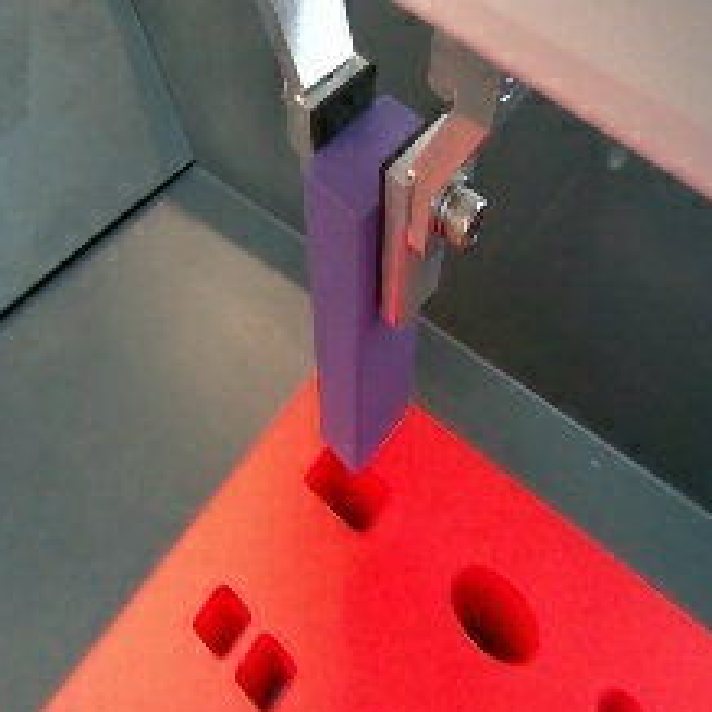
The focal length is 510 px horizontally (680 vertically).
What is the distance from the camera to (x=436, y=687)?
7.65 inches

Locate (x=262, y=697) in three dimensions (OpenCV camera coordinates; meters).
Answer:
(-0.042, 0.115, 0.226)

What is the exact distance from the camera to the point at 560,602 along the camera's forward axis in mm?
211

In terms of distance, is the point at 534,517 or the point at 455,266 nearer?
the point at 534,517

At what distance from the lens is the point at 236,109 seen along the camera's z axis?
398 millimetres

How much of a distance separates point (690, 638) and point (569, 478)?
99 millimetres

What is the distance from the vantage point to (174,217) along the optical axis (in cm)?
41.5

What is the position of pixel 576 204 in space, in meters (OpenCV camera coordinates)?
(0.119, -0.062, 0.279)

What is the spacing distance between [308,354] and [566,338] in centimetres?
16.2

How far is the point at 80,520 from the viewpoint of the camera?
280 millimetres

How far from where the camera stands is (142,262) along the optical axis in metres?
0.39

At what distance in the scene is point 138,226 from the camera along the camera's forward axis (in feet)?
1.34

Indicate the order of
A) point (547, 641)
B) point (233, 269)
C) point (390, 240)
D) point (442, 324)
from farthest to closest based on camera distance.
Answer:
point (233, 269), point (442, 324), point (547, 641), point (390, 240)

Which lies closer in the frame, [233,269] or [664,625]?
[664,625]

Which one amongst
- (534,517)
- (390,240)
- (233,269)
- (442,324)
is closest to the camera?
(390,240)

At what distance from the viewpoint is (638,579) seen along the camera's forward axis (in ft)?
0.71

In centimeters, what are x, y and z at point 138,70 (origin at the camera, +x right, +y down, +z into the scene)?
(-18.5, -18.2, 42.8)

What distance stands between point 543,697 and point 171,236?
34.7 cm

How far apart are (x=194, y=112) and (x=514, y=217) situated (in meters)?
0.28

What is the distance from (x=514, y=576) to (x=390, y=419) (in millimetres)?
78

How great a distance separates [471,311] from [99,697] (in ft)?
0.84

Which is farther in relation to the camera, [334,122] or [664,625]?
[664,625]

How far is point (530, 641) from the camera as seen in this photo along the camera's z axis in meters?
0.21
